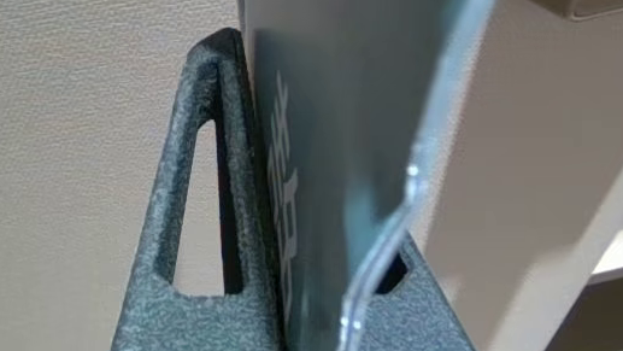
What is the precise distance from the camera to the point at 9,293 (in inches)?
9.61

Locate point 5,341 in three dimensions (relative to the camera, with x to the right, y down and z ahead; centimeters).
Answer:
(-10.6, 5.8, 26.4)

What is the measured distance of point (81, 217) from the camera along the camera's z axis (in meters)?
0.227

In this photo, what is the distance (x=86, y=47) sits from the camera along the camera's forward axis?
178 mm

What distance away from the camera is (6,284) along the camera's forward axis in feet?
0.785

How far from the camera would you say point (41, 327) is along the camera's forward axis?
266 millimetres

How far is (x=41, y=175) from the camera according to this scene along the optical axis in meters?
0.207

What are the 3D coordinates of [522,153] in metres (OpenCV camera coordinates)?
(0.071, -0.008, 0.286)

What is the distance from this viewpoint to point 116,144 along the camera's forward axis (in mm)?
208

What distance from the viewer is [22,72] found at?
177mm

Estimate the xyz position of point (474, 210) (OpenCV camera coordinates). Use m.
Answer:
(0.058, 0.012, 0.307)

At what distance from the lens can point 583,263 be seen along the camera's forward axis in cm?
38.6
